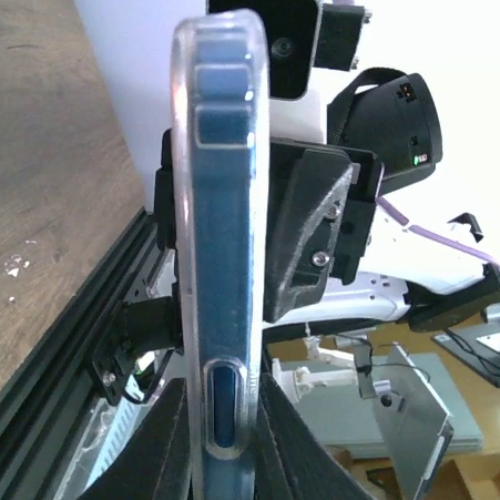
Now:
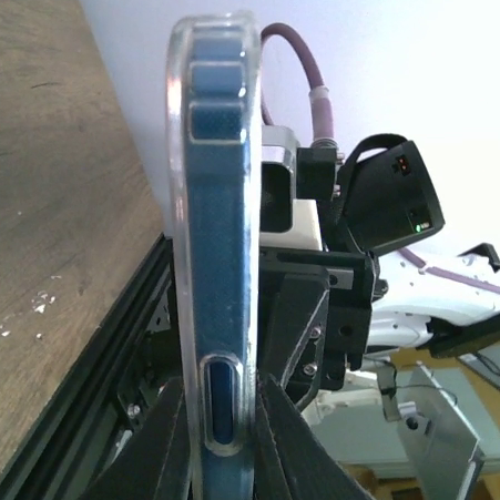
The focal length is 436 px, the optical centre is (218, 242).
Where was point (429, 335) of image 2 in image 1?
[407, 306]
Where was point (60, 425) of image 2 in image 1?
[32, 388]
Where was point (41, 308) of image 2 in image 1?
[14, 272]
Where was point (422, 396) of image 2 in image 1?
[397, 374]
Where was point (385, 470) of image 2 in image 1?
[361, 450]
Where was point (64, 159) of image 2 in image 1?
[42, 124]
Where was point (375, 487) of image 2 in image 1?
[351, 466]
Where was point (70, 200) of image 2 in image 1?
[47, 166]
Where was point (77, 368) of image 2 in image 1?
[51, 334]
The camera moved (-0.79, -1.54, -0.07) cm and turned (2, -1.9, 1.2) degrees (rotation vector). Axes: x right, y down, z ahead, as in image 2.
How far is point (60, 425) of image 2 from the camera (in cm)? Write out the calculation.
Same point in image 1: (32, 388)
Lens distortion: small
Without the rotation = (32, 388) rotated by (-2, 1.9, -1.2) degrees = (50, 407)
Shift in y = 407 - 425 = -18 px
Pixels from centre = 407 - 242 = 165 px
Depth = (focal length × move down - pixels from centre × move ahead) / shift = (436 × (-1.54) - 165 × (-0.07)) / (-18) = (-671.44 - (-11.55)) / (-18) = -659.89 / (-18) = 36.7 cm
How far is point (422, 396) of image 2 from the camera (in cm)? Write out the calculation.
Same point in image 1: (397, 374)
Lens distortion: small
Without the rotation = (397, 374) rotated by (-2, 1.9, -1.2) degrees = (419, 389)
Shift in y = 389 - 396 = -7 px, too small to triangulate
Depth by eye ≈ 95.0 cm
